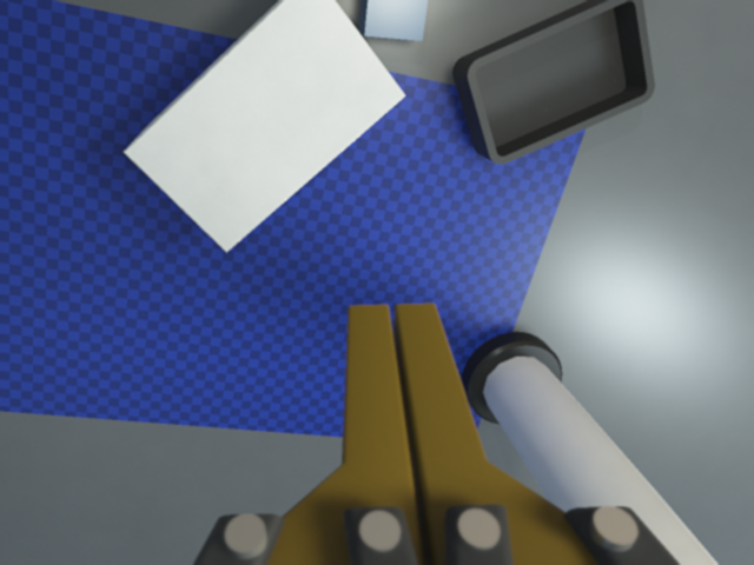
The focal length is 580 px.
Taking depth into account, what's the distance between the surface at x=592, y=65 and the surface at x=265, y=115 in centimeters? approximately 26.4 cm
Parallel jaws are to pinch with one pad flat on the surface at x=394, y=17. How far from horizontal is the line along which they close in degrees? approximately 90 deg
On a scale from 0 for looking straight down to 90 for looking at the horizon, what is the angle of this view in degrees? approximately 27 deg
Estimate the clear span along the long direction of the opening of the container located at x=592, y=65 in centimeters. approximately 11.7 cm
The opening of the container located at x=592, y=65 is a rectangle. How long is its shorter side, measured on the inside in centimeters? approximately 6.7 cm
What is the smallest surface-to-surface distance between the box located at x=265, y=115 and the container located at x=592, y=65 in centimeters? approximately 6.1 cm
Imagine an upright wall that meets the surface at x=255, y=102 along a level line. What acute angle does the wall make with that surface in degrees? approximately 90 deg
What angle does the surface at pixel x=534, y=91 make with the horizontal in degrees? approximately 0 deg
